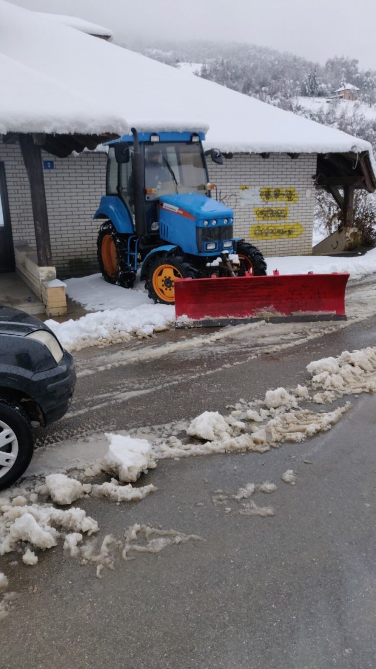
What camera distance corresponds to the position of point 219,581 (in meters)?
2.65

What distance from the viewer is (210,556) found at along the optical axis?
9.29 ft

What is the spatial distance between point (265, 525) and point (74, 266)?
9.54m

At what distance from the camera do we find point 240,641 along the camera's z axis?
2.30m

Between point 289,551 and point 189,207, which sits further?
point 189,207

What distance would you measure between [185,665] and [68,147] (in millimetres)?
10033

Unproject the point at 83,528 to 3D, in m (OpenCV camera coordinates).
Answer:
(-0.61, 1.14, 2.98)

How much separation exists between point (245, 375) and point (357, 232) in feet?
36.5

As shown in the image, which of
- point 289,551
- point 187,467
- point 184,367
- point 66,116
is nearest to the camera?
point 289,551

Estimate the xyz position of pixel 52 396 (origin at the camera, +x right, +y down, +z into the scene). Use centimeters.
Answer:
(-95, 44, 355)

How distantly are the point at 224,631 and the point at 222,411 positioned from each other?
2.32 meters

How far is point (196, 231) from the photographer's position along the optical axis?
7.82 m

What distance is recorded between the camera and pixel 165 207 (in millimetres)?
8297

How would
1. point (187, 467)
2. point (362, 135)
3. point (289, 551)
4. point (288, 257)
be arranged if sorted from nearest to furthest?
point (289, 551) < point (187, 467) < point (288, 257) < point (362, 135)

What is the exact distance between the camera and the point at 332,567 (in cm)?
274

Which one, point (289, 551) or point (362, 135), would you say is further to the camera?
point (362, 135)

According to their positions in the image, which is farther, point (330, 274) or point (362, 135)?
point (362, 135)

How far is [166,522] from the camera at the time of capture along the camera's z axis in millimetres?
3109

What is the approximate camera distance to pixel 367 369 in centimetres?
536

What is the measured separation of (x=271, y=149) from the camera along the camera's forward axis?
12.6 meters

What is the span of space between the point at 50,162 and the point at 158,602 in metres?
10.2

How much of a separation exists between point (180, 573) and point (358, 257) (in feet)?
40.7

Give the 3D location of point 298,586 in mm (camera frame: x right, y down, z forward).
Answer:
(571, 1296, 2615)
